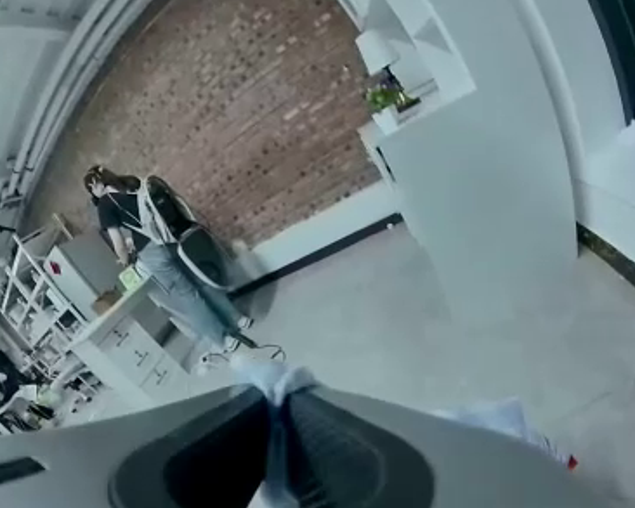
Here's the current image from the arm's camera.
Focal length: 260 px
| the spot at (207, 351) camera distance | 1.792m. |
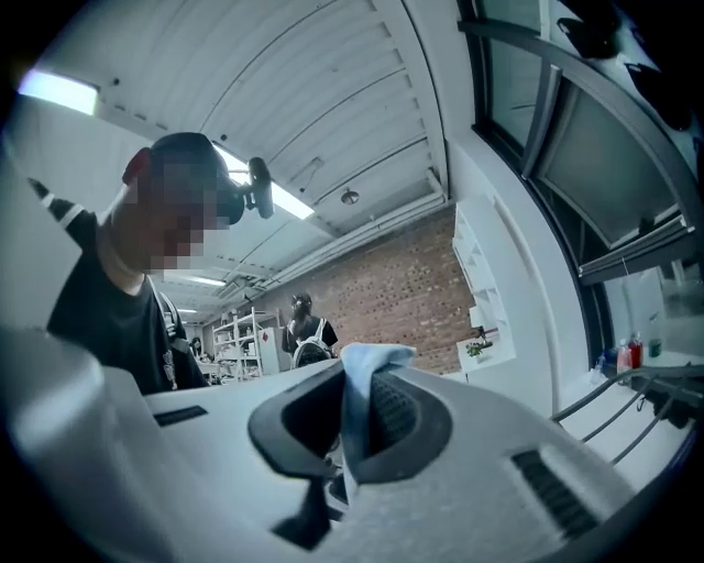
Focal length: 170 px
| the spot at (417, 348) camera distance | 2.040m. |
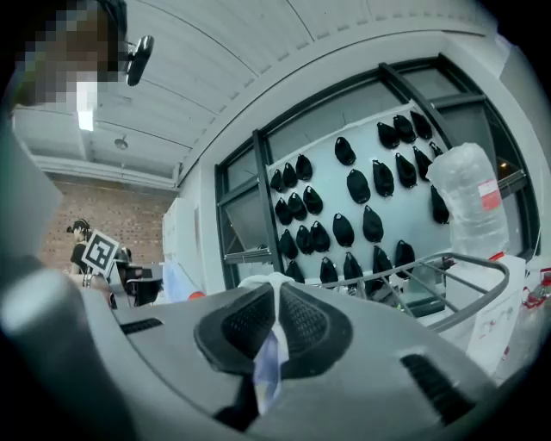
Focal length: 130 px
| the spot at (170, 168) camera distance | 2.082m. |
